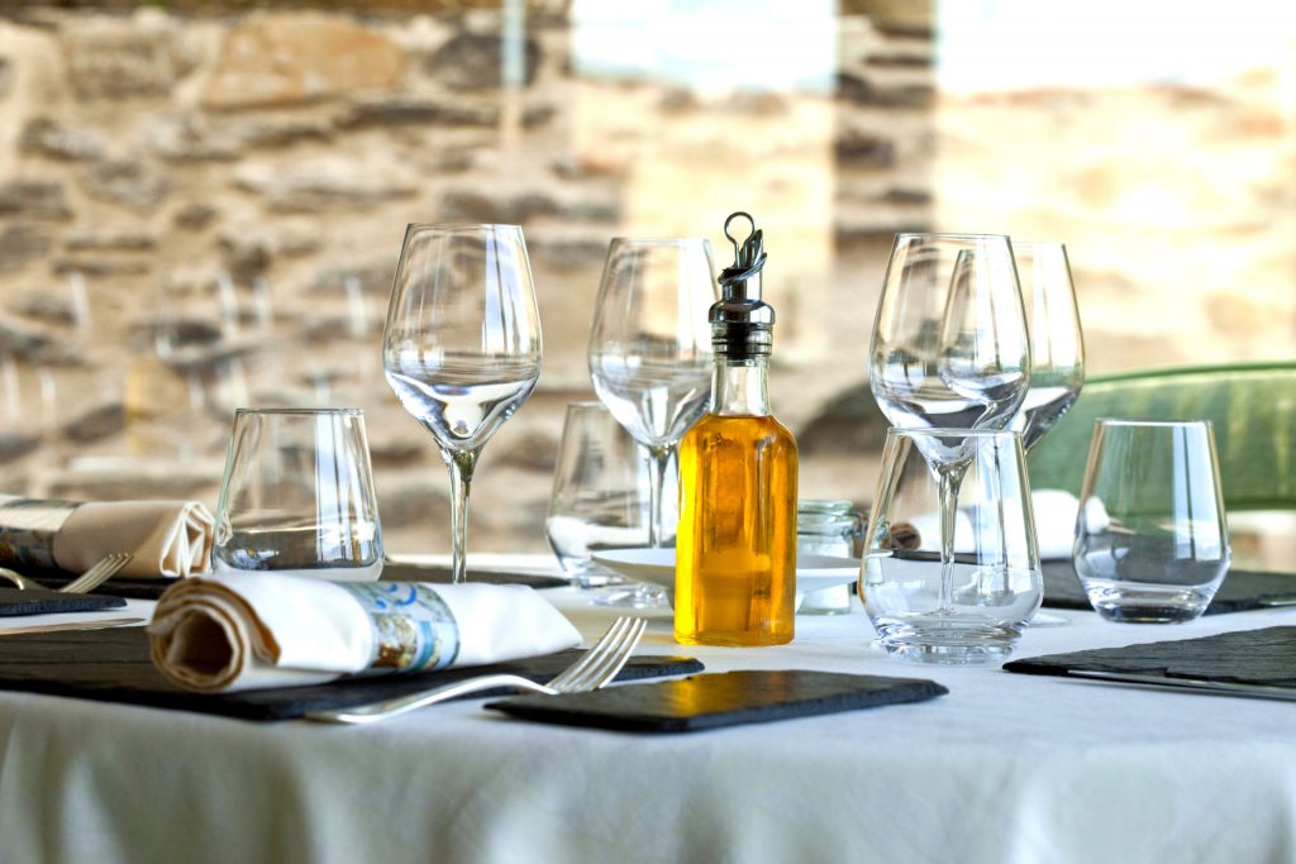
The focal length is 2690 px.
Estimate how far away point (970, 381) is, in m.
1.608
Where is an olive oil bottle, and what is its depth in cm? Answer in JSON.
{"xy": [738, 481], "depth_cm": 152.3}
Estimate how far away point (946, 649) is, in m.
1.465
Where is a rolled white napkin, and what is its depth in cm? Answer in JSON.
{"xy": [338, 631], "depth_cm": 128.6}
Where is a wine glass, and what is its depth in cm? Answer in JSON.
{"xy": [949, 352], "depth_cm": 160.6}
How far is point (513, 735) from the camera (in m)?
1.239
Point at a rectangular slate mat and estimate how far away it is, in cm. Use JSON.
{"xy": [719, 701], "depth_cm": 127.4}
